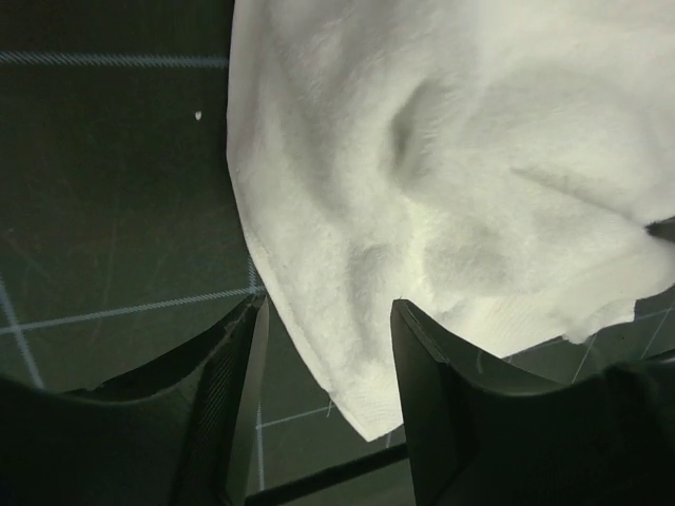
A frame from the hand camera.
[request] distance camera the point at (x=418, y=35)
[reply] Roughly 6.3 inches from the viewpoint.
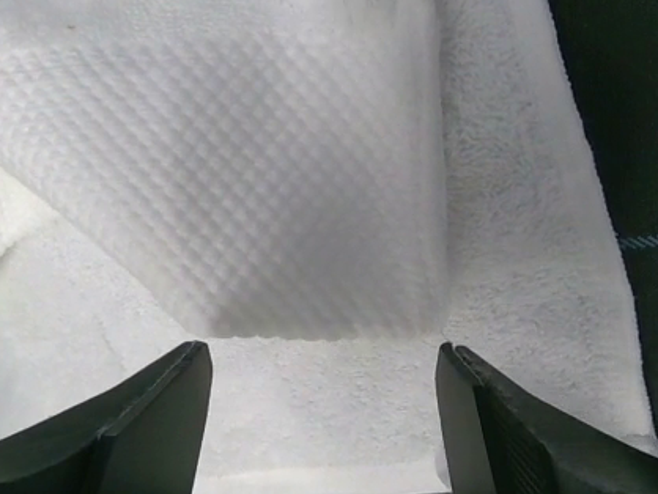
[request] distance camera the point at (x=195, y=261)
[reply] Roughly 6.0 inches from the viewpoint.
